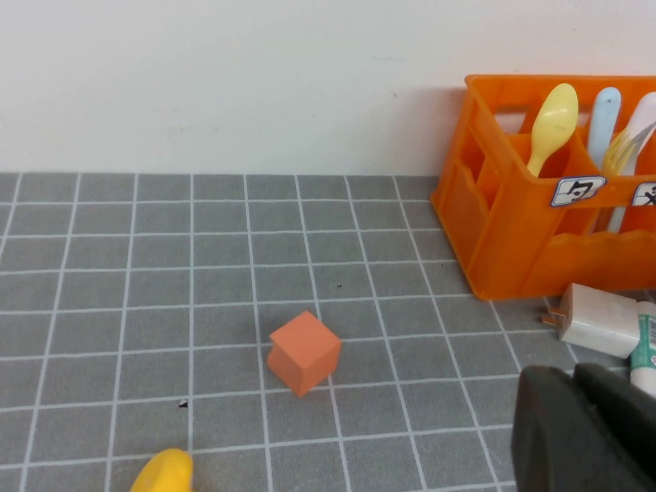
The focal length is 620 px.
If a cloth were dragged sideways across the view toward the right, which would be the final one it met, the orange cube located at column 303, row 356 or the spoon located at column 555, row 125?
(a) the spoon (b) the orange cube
(a) the spoon
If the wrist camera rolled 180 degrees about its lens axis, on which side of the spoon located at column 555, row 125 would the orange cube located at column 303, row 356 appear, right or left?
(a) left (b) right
(b) right
